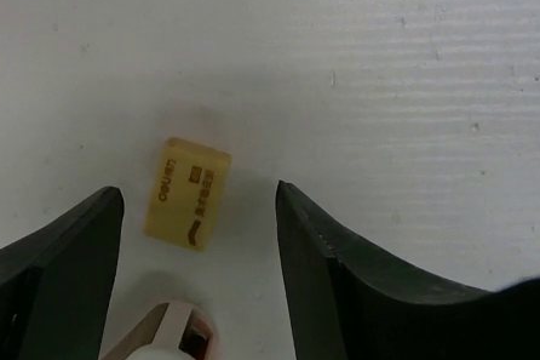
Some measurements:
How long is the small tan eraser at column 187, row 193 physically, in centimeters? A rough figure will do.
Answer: 3 cm
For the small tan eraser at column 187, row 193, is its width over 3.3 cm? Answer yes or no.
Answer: no
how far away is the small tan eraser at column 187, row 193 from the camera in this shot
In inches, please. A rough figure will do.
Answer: 6 in
